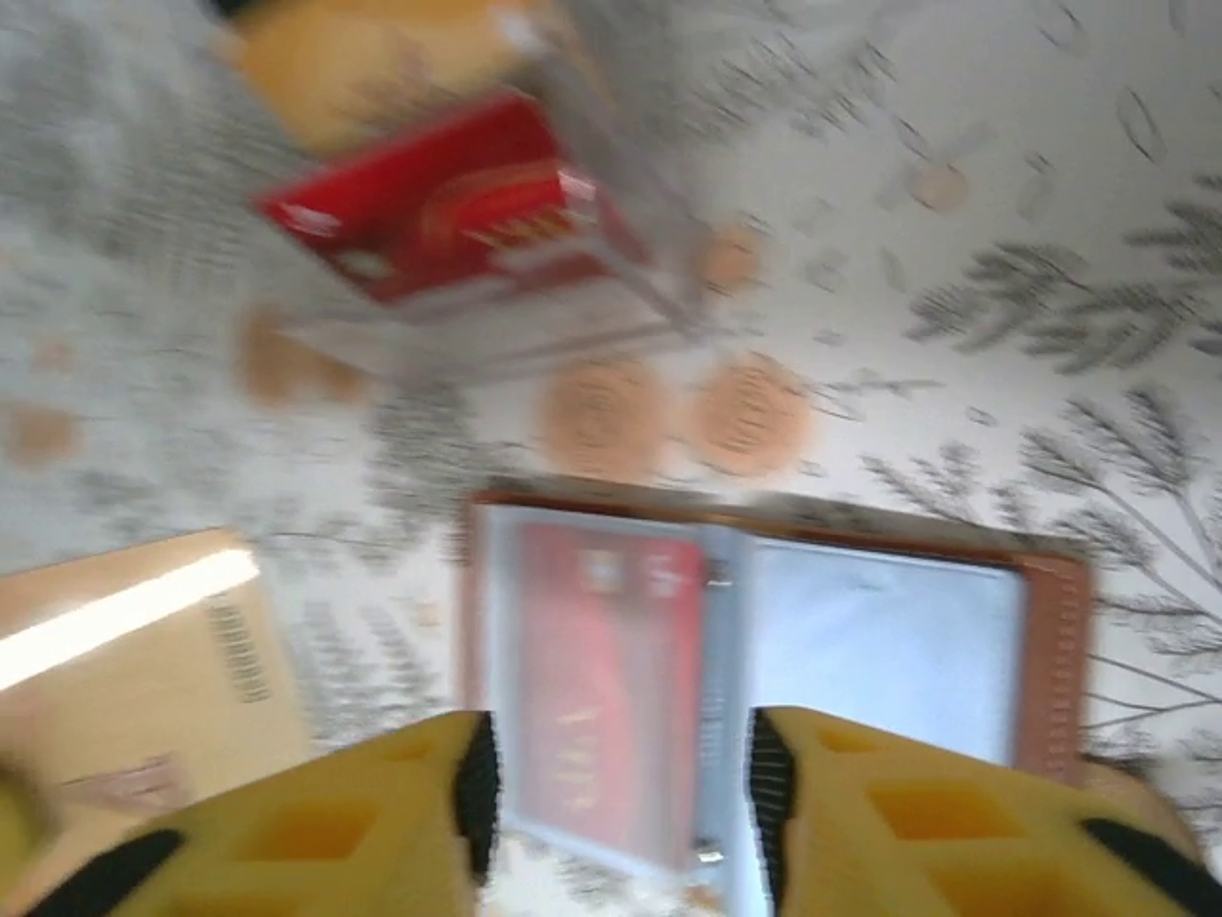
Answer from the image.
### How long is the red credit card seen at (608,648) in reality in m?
0.085

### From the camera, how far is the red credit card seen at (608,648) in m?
0.192

